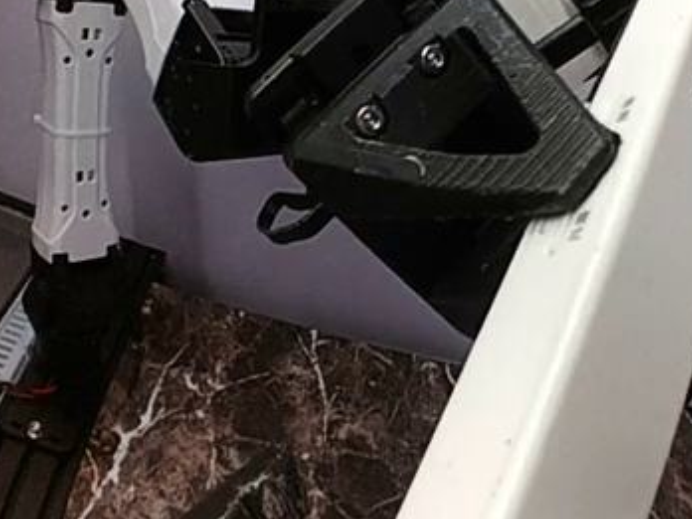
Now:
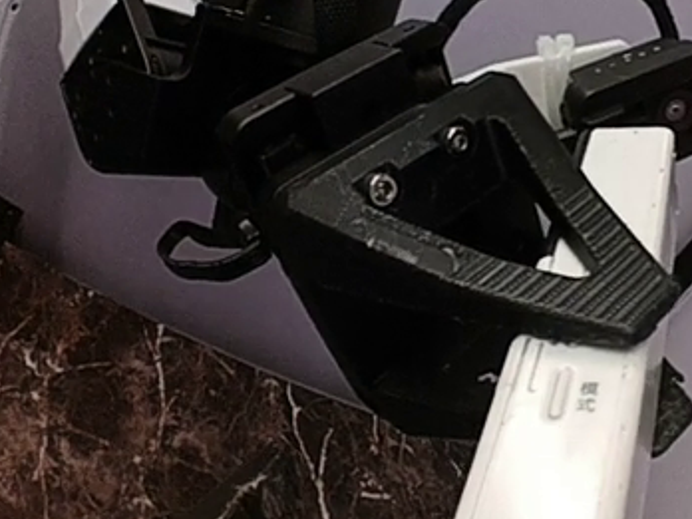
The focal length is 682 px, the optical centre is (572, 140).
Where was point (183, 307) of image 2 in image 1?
[333, 310]
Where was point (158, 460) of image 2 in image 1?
[325, 453]
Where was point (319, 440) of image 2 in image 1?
hidden
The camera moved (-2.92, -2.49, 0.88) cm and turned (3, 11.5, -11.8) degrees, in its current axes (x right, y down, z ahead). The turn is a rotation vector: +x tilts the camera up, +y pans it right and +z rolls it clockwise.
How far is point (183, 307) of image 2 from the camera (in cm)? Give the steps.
In image 1: (333, 310)
Lens distortion: too large to triangulate
Depth by eye ≈ 66.5 cm
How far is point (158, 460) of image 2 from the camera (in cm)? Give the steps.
In image 1: (325, 453)
Lens distortion: too large to triangulate
Depth by eye ≈ 47.7 cm
